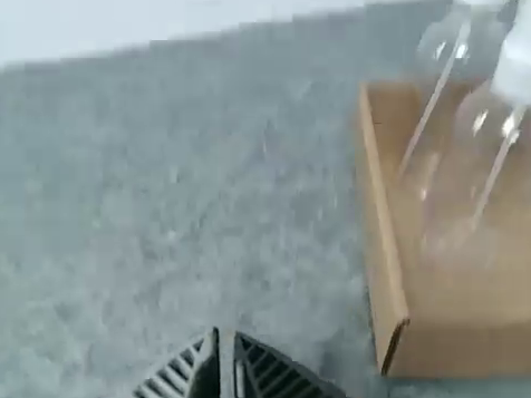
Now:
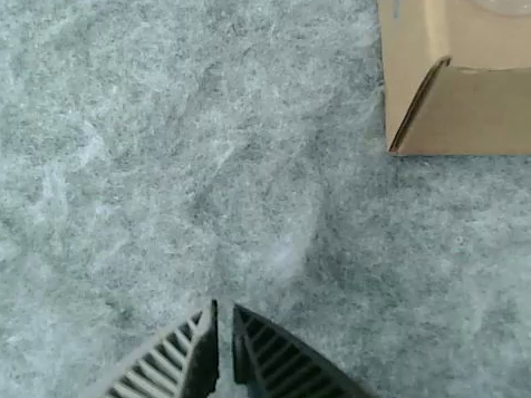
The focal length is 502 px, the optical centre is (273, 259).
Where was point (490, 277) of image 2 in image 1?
out of view
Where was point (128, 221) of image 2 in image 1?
out of view
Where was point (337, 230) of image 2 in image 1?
out of view
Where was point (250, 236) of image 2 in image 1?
out of view
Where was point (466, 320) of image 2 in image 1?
out of view
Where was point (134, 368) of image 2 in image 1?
on the gripper
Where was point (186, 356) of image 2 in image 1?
on the gripper
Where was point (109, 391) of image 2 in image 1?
on the gripper
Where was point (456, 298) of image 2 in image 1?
out of view
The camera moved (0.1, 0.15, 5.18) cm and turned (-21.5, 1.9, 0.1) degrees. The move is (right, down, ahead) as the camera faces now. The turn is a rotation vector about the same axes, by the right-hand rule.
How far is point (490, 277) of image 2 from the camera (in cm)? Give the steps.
Match in image 1: out of view, so can't triangulate
Depth ≈ 14.7 cm
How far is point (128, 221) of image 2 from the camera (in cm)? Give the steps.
Match in image 1: out of view, so can't triangulate
Depth ≈ 15.8 cm
